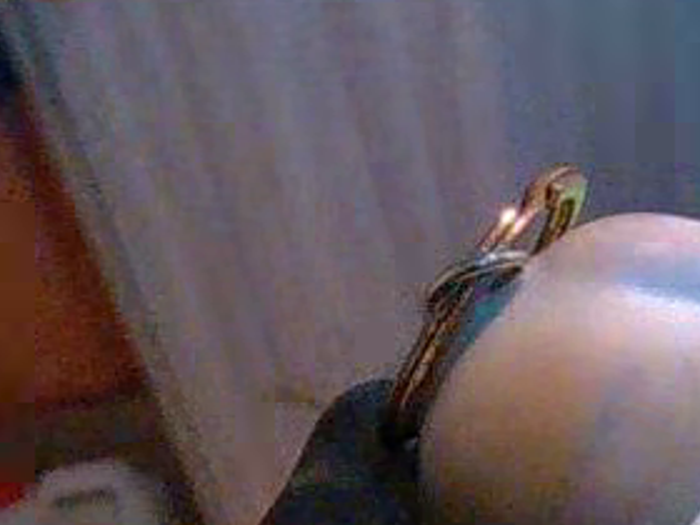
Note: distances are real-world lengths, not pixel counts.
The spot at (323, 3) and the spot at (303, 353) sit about 29.0 centimetres from each other.
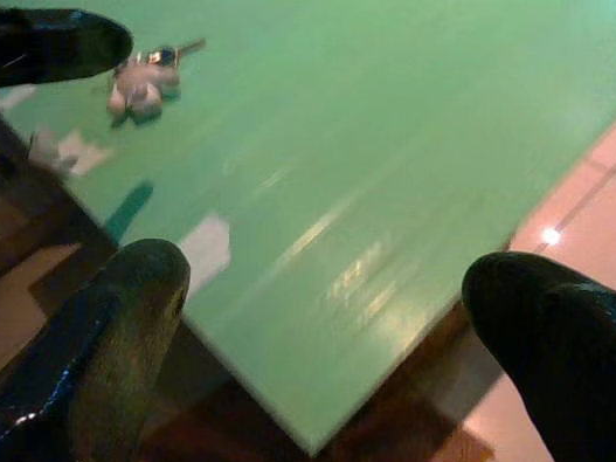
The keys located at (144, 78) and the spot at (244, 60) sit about 7.4 centimetres from each other.
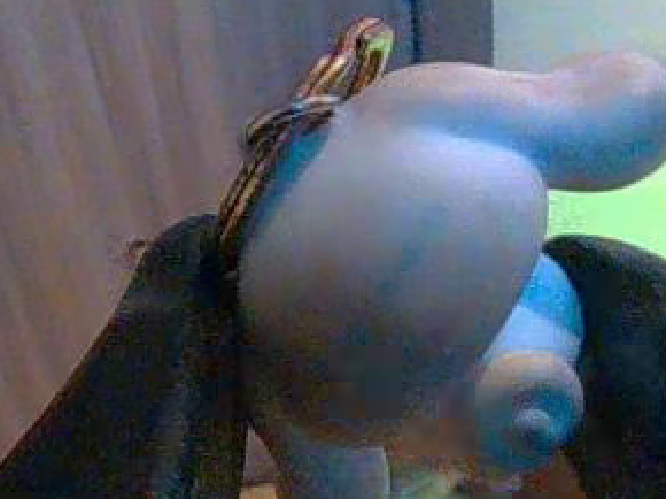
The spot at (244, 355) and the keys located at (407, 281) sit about 2.1 centimetres from each other.
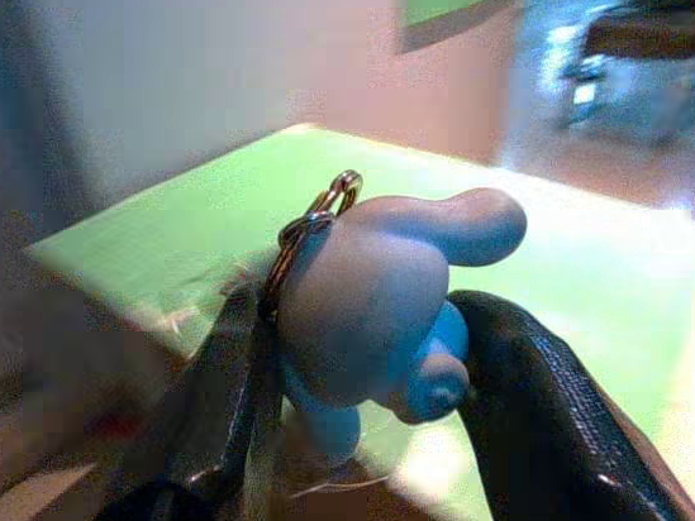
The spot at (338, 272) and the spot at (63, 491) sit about 97.3 centimetres from each other.
